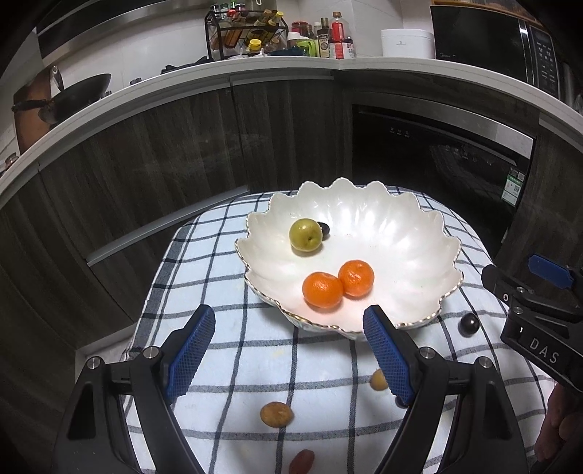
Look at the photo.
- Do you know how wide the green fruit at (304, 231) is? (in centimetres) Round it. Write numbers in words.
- five centimetres
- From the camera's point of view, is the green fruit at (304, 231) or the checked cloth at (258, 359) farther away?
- the green fruit
